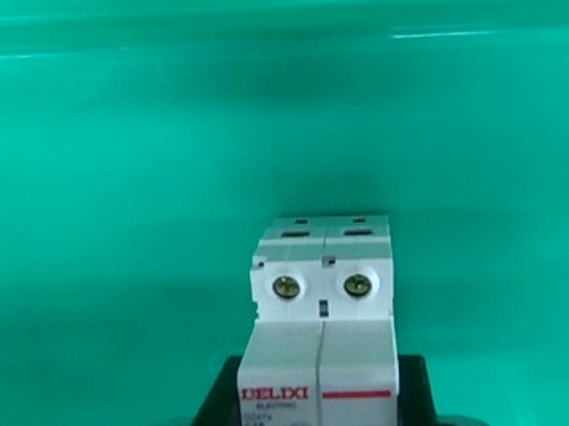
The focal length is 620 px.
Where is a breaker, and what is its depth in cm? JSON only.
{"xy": [320, 369], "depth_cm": 14.0}
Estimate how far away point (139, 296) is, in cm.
20.2
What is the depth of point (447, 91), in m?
0.182
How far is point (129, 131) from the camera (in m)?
0.186
